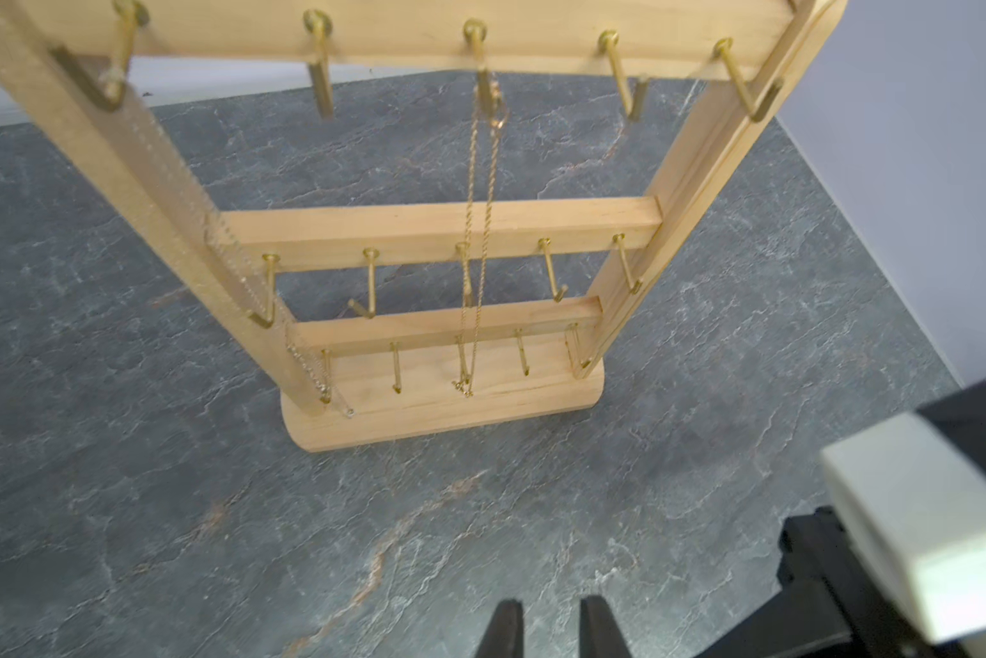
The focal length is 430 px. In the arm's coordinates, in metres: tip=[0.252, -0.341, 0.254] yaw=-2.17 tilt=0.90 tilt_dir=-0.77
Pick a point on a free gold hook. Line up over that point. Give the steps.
Free gold hook: at (608, 43)
Going straight down, the gripper lands at: (474, 593)
Gap right in the image ≈ 0.014 m
Gap up in the image ≈ 0.146 m
Image right, in the arm's axes = (cos(yaw), sin(yaw)) = (cos(-2.17), sin(-2.17)) = (-0.564, -0.826)
Image up, in the arm's axes = (-sin(yaw), cos(yaw)) = (0.826, -0.564)
Move = gap right × image right + gap up × image up = 0.014 × (-0.564, -0.826) + 0.146 × (0.826, -0.564) = (0.113, -0.094) m
Target = tip + move = (0.252, -0.341) + (0.113, -0.094) = (0.365, -0.435) m
Length of the move = √(0.113² + (-0.094)²) = 0.147 m
Already lined up (within 0.02 m)? 0.147 ≥ 0.02, so no
